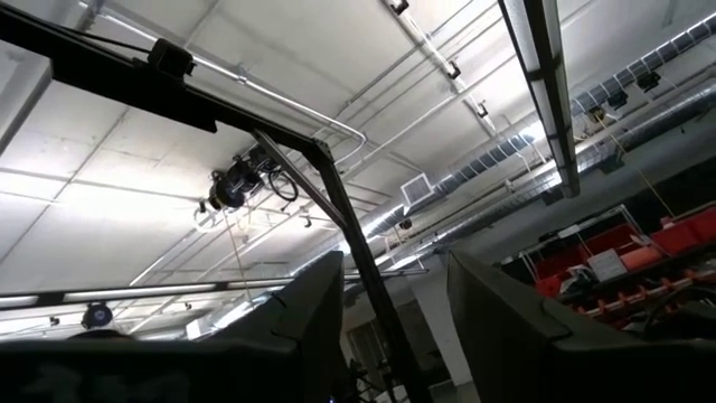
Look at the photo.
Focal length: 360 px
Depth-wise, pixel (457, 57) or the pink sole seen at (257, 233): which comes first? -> not in view
Where in the image do you see the ceiling, and how far from the camera (in feet)? -> (375, 183), 14.2 feet
